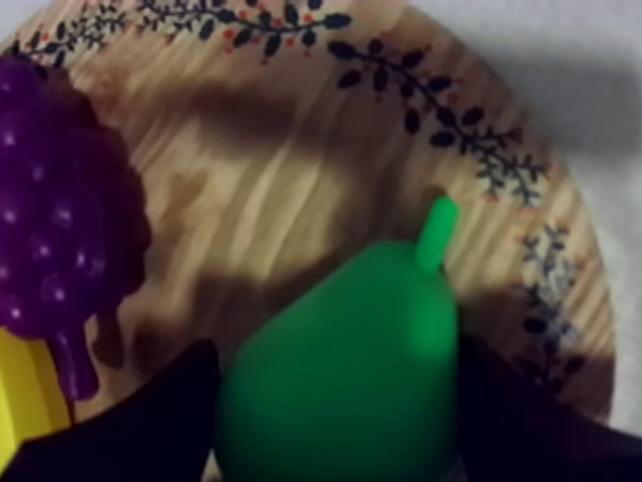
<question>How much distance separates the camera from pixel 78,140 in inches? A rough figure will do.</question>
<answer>5</answer>
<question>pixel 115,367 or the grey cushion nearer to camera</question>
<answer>not in view</answer>
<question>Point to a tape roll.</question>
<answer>can't see any tape roll</answer>
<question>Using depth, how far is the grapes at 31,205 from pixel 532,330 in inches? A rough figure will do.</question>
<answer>6</answer>
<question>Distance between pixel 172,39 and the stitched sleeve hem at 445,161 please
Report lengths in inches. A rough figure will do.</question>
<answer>not in view</answer>
